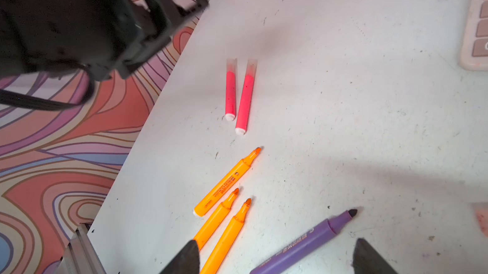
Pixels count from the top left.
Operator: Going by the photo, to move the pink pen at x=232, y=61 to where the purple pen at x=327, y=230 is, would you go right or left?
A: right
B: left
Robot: A
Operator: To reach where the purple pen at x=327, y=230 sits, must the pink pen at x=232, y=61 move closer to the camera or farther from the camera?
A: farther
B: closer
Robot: B
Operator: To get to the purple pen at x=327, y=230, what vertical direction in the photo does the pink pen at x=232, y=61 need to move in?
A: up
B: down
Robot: B
